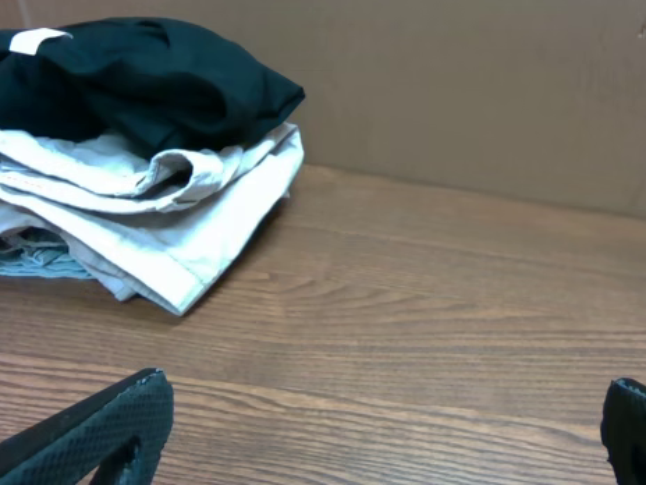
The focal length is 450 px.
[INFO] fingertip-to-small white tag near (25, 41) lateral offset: 26.2 centimetres to the left
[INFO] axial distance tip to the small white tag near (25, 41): 27.8 centimetres
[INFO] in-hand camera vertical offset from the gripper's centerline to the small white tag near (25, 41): 5.6 centimetres up
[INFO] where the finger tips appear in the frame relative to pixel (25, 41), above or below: below
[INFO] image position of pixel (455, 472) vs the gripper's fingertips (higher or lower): lower
